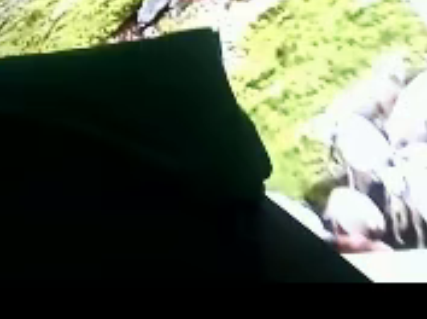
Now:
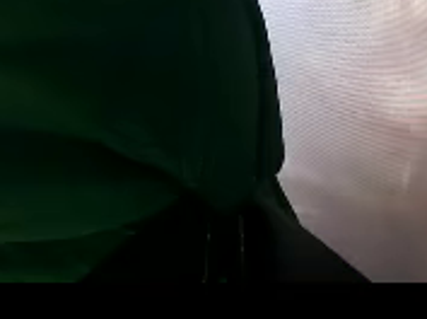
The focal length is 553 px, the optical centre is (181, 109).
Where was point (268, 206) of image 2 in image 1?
on the gripper
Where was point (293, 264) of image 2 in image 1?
on the gripper
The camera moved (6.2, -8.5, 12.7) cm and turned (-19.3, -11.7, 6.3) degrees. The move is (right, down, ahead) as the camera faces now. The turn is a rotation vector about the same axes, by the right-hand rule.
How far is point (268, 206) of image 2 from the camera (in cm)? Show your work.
In image 1: it moves with the camera, so can't triangulate
Depth by eye ≈ 13.7 cm
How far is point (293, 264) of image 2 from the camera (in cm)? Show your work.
In image 1: it moves with the camera, so can't triangulate
Depth by eye ≈ 10.8 cm
